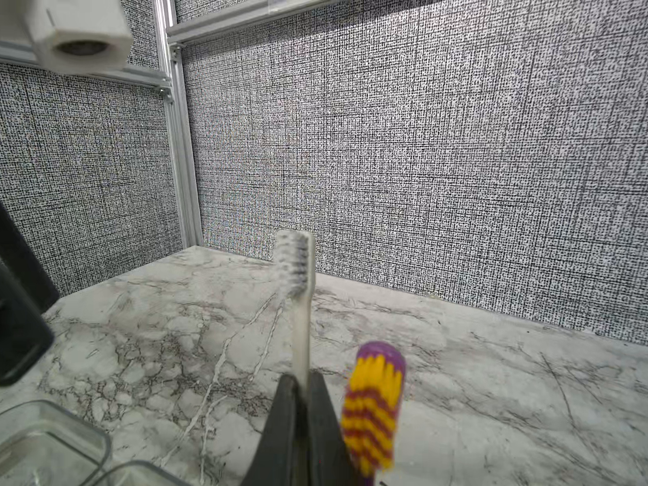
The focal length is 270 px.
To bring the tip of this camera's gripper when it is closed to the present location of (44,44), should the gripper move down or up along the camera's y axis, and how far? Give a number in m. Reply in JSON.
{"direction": "up", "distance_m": 0.112}

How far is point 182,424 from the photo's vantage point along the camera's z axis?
250 millimetres

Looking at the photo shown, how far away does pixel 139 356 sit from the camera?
32.5cm

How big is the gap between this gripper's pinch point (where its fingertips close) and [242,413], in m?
0.210

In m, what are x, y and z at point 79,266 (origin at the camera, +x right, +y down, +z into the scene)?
(-0.494, 0.044, 0.510)

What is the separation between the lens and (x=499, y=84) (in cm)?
39.2

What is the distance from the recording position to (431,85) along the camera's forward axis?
16.72 inches

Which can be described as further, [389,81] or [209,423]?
[389,81]

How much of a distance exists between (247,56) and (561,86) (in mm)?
521

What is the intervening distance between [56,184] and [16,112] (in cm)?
11.7

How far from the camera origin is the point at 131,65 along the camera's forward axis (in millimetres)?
528

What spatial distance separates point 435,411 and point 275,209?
0.454 metres

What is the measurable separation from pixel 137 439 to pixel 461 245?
0.477 m

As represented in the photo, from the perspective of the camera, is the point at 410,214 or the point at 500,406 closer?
the point at 500,406

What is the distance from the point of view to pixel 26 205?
0.429m

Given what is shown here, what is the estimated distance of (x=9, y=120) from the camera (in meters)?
0.399

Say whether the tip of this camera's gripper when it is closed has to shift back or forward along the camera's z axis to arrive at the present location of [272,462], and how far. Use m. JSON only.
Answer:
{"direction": "back", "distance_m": 0.036}

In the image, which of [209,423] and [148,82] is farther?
[148,82]

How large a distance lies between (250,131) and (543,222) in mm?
540

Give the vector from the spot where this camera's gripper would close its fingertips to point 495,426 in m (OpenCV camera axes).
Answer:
(0.161, 0.105, 0.166)

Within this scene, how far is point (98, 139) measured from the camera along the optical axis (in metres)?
0.512

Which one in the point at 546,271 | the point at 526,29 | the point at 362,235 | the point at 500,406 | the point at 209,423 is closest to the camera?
the point at 209,423

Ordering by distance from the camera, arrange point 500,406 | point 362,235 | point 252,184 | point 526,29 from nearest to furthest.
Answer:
point 500,406 < point 526,29 < point 362,235 < point 252,184

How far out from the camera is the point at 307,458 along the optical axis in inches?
2.84

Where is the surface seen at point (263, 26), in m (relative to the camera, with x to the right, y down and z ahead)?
(-0.119, -0.393, 0.509)

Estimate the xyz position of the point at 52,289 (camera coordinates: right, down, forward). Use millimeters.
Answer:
(-134, 21, 123)

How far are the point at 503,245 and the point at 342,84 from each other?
35.8 centimetres
